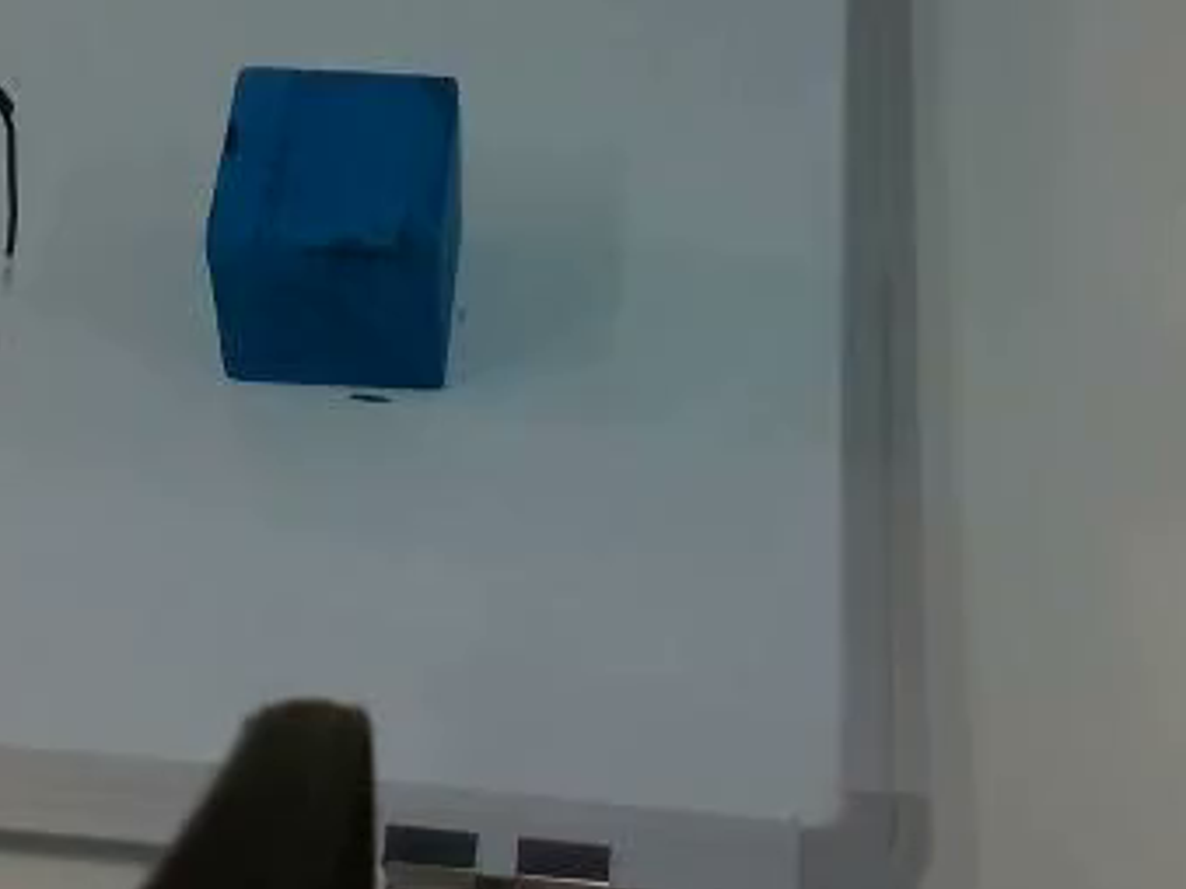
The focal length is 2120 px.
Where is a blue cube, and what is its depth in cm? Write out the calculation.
Position in the image: (334, 232)
Edge pixels: (325, 382), (342, 71)
Span in pixels = sqrt((342 - 325)^2 + (382 - 71)^2) = 311 px
Real span ≈ 6.9 cm
Depth = focal length * real span / span in pixels = 2120 * 6.9 / 311 = 47.0 cm
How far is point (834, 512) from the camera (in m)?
0.454
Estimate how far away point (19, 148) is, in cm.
53.1
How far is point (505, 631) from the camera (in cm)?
43.8
